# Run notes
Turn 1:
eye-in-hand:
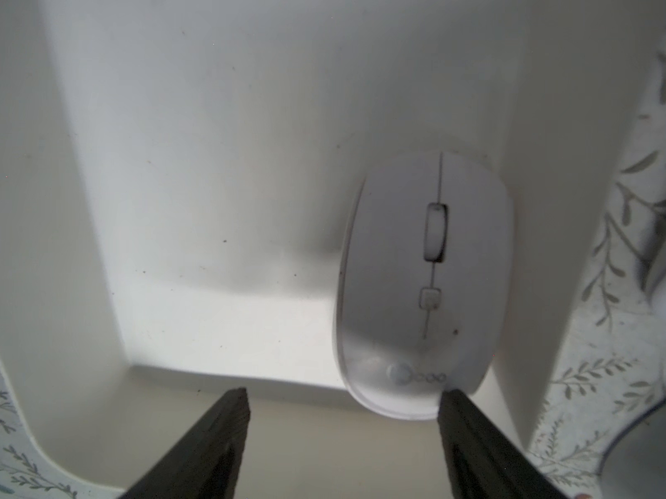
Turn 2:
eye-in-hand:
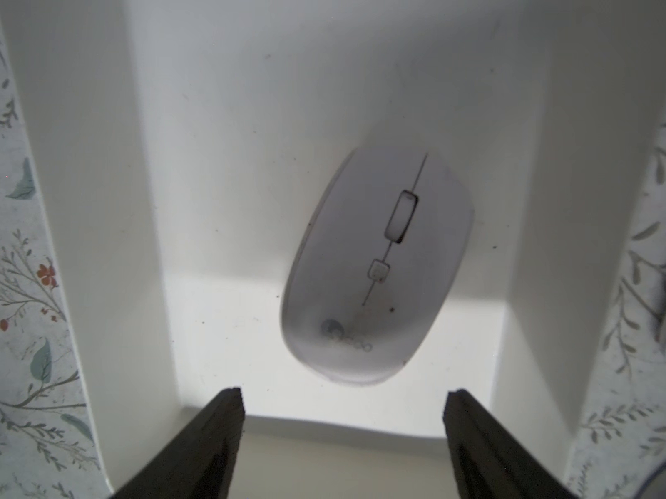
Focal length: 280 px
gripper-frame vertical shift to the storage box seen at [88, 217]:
up by 0.050 m
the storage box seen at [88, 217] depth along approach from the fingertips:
0.037 m
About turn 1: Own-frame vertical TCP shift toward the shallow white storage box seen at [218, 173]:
up
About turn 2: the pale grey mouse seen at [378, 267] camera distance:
0.100 m
